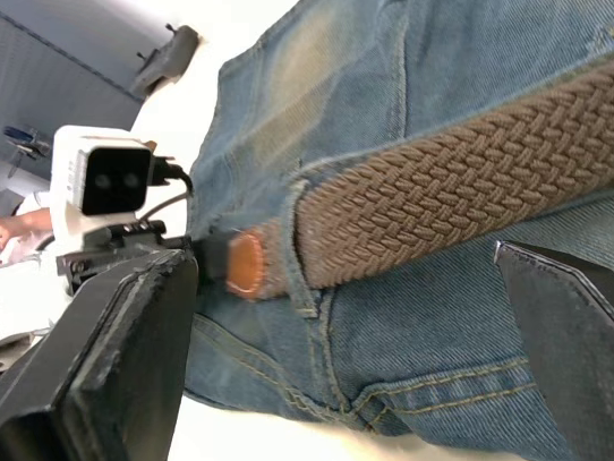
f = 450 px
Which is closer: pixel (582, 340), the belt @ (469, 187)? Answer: pixel (582, 340)
